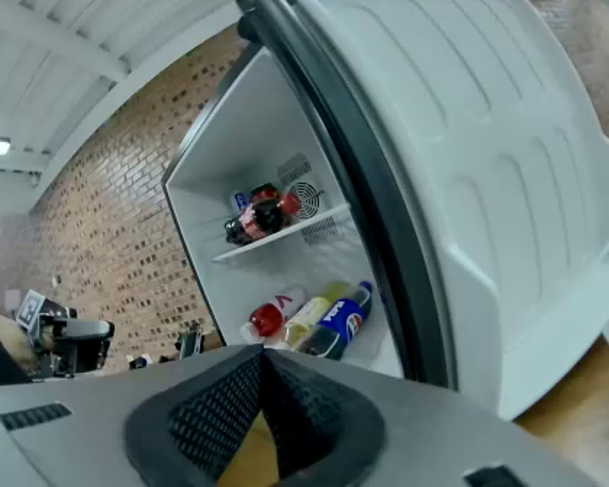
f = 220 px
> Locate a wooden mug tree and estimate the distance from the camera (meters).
I can't spot any wooden mug tree.
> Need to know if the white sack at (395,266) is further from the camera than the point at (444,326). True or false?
This photo doesn't show any white sack.
